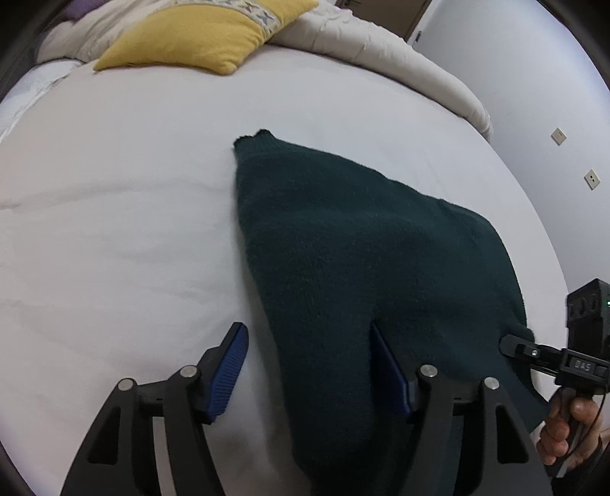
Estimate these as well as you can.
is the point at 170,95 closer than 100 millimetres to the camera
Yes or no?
No.
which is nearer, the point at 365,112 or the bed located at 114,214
bed located at 114,214
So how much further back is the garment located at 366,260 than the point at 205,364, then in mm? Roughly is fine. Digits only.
42
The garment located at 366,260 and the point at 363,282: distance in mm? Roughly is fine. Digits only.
13
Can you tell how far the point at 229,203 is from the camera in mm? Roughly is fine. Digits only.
155
